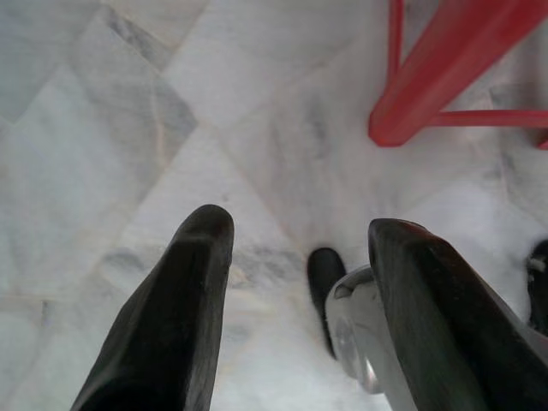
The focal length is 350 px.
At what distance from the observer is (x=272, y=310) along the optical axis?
0.64 meters

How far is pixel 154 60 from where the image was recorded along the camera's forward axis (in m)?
0.68

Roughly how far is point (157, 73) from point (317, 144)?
1.123ft

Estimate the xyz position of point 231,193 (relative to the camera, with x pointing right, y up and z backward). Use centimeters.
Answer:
(-8.3, 2.3, -65.6)

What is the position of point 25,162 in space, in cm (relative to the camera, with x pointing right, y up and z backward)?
(-51.8, 9.1, -71.5)

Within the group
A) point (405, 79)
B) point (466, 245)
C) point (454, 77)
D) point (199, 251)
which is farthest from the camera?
point (466, 245)

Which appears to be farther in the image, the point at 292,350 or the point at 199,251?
the point at 292,350

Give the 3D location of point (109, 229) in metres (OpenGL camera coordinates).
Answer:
(-0.324, -0.046, -0.674)

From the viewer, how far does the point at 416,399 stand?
7.4cm

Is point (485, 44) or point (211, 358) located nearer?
point (211, 358)

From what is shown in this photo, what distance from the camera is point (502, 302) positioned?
6.2 centimetres

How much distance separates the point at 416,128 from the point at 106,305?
64.1cm

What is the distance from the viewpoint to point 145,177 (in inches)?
26.45

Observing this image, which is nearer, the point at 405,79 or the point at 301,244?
the point at 405,79

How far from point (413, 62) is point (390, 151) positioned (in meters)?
0.21

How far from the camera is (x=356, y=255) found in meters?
0.63

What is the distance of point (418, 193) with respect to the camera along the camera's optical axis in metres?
0.63

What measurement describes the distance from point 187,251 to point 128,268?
66.0 centimetres

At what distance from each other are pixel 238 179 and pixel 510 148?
495 millimetres

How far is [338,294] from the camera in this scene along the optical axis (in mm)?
356

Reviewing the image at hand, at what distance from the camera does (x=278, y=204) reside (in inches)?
25.47

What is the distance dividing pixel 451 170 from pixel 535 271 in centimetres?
22.6

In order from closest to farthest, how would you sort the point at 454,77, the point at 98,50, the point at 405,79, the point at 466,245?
1. the point at 454,77
2. the point at 405,79
3. the point at 466,245
4. the point at 98,50
